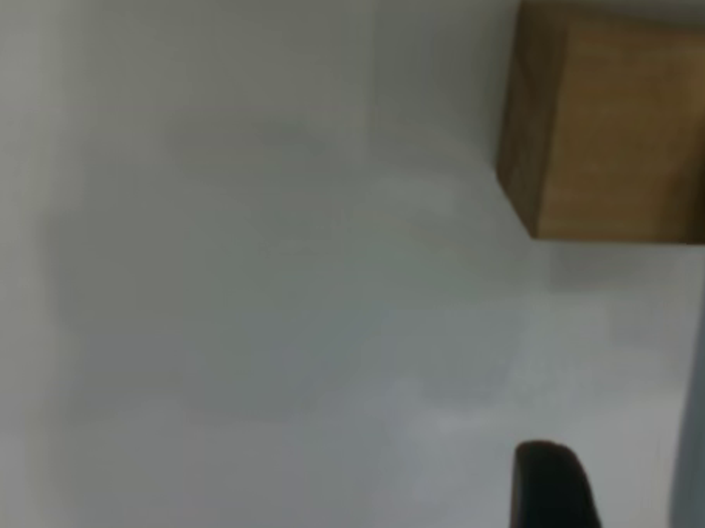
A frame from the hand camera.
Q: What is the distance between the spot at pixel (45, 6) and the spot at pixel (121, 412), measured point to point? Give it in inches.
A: Looks like 3.0 inches.
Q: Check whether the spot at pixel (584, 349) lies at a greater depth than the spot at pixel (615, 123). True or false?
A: True.
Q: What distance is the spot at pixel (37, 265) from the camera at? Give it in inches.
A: It's 6.9 inches away.
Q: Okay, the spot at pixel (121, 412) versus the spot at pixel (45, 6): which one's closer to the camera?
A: The spot at pixel (45, 6) is nearer.
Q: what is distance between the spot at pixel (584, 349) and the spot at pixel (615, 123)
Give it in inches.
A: Looks like 2.5 inches.
